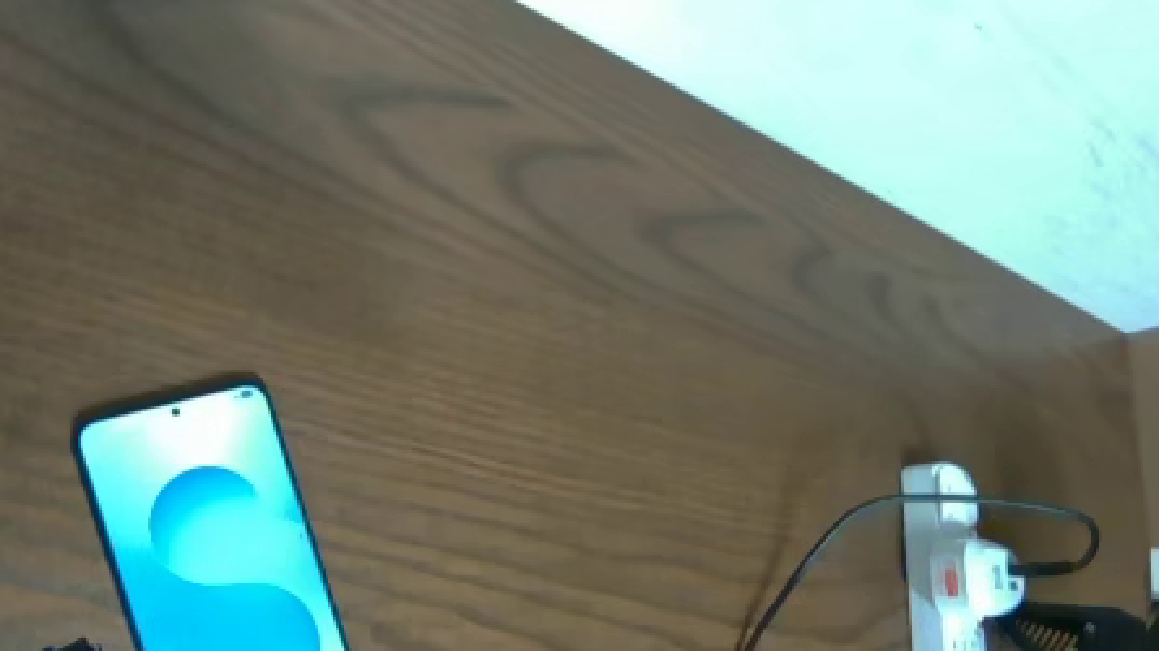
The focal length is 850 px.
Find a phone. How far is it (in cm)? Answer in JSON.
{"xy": [201, 522], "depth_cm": 31.9}
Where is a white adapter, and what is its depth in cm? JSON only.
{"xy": [967, 587], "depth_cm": 53.6}
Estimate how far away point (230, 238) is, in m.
0.35
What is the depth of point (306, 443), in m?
0.36
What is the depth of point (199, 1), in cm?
36.0
